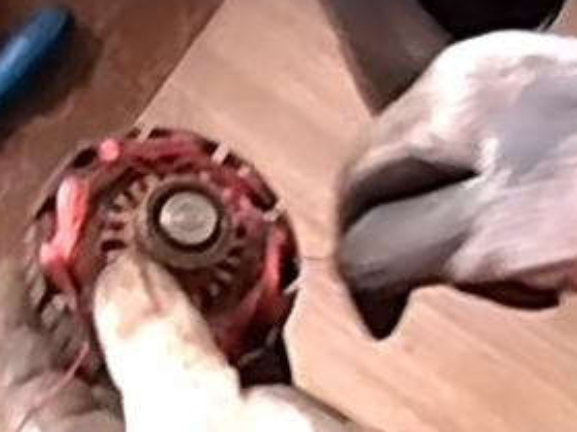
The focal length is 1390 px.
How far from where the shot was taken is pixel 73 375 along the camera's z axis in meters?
0.38

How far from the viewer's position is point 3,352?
0.38m

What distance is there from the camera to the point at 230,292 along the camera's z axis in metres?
0.40

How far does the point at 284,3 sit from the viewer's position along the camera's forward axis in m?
0.88

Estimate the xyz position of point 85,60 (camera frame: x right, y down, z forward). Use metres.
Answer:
(-0.125, -0.095, 0.843)

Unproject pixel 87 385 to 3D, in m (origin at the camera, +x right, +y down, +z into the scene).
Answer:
(-0.055, 0.047, 0.381)

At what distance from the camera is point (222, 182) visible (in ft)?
1.34

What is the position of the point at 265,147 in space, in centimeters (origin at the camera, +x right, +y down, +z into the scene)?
(-1.4, -4.2, 85.2)

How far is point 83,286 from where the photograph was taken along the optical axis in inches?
15.12

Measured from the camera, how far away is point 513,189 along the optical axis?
0.37 metres

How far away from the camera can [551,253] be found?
0.37m

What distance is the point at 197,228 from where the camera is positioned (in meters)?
0.38
